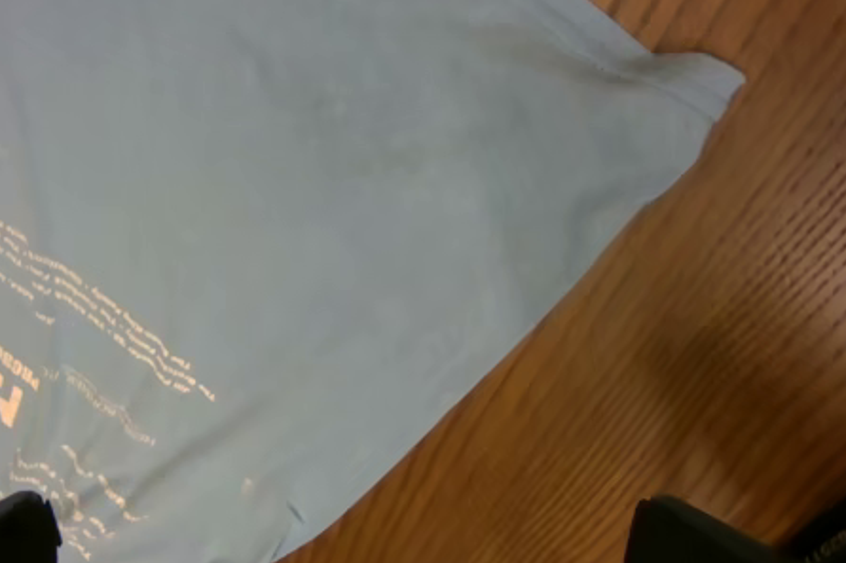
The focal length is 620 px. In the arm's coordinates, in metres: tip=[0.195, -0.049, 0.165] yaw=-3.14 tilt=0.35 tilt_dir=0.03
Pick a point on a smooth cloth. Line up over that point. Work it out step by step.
Smooth cloth: pixel (202, 198)
Spot straight below the gripper: (495, 214)
Offset right in the picture ≈ -0.136 m
Offset up in the picture ≈ -0.009 m (measured in the arm's xy plane; from this camera angle, the point appears above the landing spot)
Picture right, in the arm's axes = (cos(yaw), sin(yaw)) = (cos(-3.14), sin(-3.14)) = (-1.000, -0.002)
Picture up, in the arm's axes = (-sin(yaw), cos(yaw)) = (0.002, -1.000)
Move = offset right × picture right + offset up × picture up = -0.136 × (-1.000, -0.002) + (-0.009) × (0.002, -1.000) = (0.136, 0.009) m
Target = tip + move = (0.195, -0.049) + (0.136, 0.009) = (0.331, -0.040) m
Length of the move = √(0.136² + 0.009²) = 0.136 m
Lined up already (within 0.02 m)? 0.136 ≥ 0.02, so no
